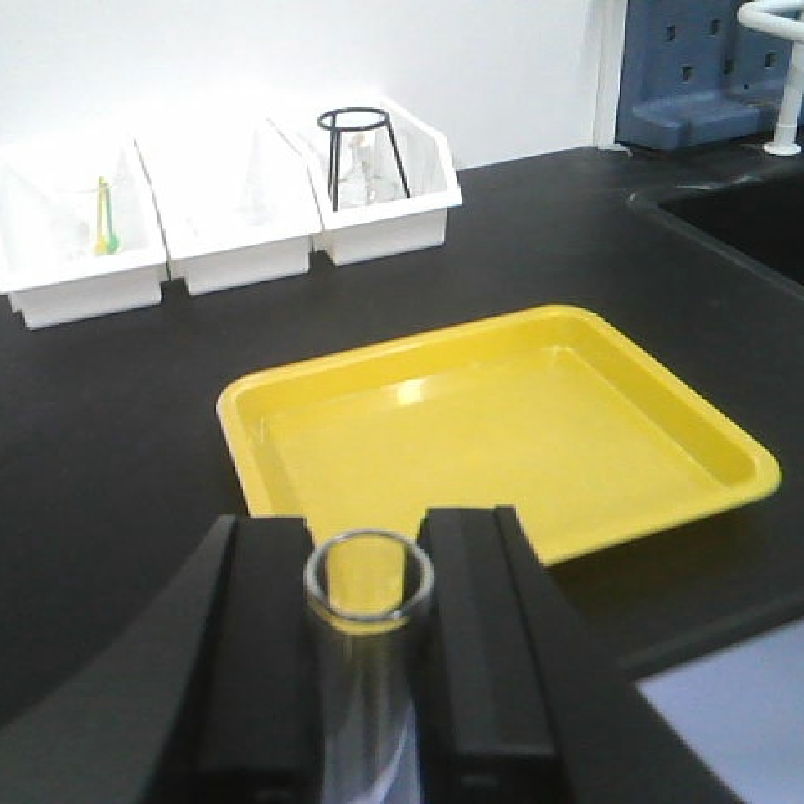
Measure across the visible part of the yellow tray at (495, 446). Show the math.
Physical span ≈ 33.1 cm
Edge pixels: (248, 504), (700, 398)
Span in pixels = √((700 - 248)² + (504 - 398)²) = 464 px
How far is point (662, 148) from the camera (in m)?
1.092
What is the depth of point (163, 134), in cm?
97.0
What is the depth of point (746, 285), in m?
0.805
